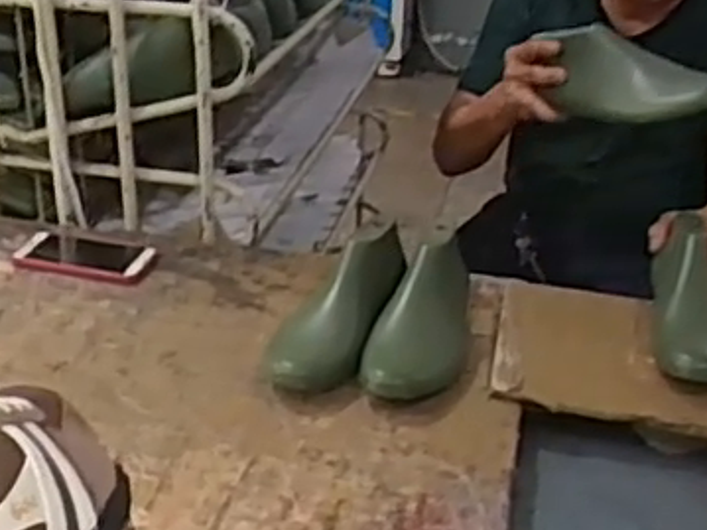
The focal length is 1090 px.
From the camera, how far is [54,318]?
3.799ft

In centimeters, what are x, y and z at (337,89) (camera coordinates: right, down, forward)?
(-3.1, -33.7, 211.1)

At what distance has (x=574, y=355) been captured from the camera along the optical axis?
1130 mm

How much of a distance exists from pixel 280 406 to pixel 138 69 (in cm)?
50.4

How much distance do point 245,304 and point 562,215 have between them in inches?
25.50

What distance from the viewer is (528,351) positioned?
113.3 centimetres

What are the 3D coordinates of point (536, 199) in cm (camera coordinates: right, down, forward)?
(28.0, -9.9, 168.7)

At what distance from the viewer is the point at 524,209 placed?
1682 millimetres

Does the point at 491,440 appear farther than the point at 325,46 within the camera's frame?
No

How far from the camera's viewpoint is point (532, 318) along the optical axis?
1194mm

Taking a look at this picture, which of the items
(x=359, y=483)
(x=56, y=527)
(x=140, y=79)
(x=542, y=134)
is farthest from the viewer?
(x=542, y=134)

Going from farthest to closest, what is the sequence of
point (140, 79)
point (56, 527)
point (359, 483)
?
point (140, 79), point (359, 483), point (56, 527)

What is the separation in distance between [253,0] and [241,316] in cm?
45.6

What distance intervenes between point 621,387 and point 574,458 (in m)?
0.09

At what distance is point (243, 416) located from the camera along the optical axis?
101.8cm

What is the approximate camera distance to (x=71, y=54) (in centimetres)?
141.9

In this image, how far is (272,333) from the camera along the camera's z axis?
1152mm

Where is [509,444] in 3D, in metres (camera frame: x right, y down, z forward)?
(0.142, 0.163, 1.001)

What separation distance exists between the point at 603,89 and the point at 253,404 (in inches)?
21.65

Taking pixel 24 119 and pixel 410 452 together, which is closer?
pixel 410 452

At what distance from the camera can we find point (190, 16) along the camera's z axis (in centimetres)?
125.4

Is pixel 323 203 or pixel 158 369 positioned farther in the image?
pixel 323 203

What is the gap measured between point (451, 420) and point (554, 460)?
4.67 inches
